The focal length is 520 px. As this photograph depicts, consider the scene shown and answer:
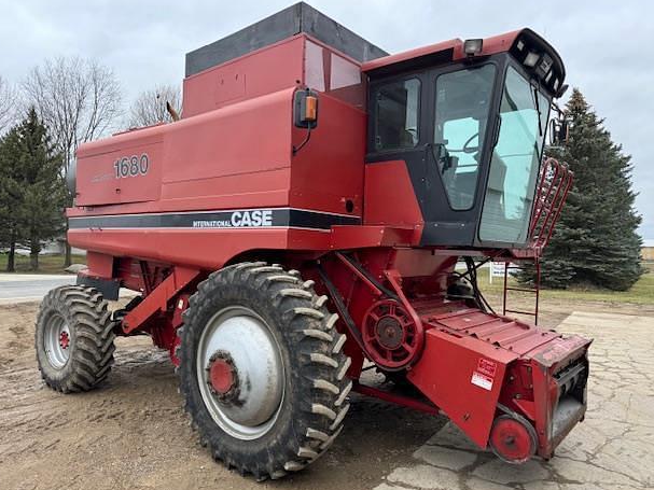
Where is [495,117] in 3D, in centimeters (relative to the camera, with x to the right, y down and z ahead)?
(125, -94, 386)

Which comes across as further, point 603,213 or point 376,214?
point 603,213

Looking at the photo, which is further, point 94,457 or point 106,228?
point 106,228

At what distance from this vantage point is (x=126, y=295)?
37.4ft

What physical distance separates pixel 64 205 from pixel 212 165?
84.7 ft

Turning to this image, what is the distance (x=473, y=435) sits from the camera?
3265mm

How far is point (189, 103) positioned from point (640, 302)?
14245mm

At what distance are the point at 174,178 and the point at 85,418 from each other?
2295 millimetres

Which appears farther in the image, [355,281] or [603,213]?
[603,213]

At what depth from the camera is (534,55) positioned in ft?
13.2

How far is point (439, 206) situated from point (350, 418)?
2106 millimetres

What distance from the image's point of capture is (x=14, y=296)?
40.6 feet

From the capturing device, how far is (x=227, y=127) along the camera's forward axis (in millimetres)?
4391

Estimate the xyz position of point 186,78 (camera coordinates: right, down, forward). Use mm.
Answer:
(-1412, -1684, 5257)

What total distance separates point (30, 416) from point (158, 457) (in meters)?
1.69

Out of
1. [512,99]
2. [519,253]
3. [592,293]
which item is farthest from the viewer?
[592,293]

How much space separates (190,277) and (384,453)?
7.44ft

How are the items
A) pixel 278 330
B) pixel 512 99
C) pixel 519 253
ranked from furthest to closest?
pixel 519 253 > pixel 512 99 > pixel 278 330

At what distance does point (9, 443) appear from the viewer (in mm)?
4045

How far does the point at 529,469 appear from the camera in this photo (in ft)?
12.2

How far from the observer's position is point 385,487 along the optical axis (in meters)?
3.37

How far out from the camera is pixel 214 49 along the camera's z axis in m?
5.09

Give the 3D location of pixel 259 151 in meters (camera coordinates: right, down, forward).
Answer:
(-0.53, -0.73, 4.08)
